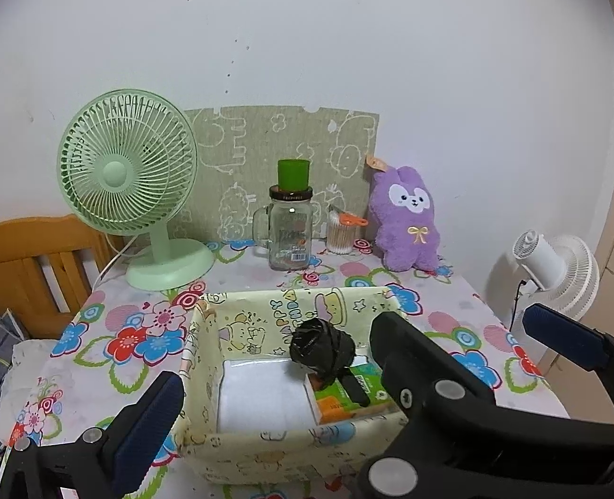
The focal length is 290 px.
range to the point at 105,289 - 431 mm
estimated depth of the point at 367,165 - 592 mm
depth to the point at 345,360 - 260 mm
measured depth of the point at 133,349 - 311 mm
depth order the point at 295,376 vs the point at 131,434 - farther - the point at 295,376
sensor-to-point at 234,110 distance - 508 mm
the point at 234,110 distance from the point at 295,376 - 482 mm
